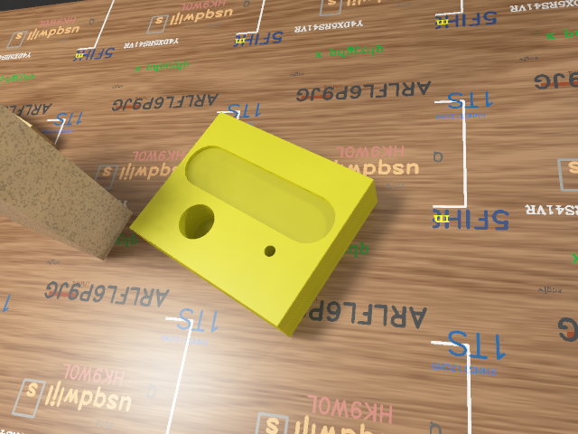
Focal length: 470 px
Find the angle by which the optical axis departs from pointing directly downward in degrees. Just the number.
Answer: 30
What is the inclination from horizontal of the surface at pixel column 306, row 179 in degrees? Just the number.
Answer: 0
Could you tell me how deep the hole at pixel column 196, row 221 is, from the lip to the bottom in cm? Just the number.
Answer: 4
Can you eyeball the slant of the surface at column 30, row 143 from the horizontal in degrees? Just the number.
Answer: 90
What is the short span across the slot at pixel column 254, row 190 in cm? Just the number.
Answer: 5
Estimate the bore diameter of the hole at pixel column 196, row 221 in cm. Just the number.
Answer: 4
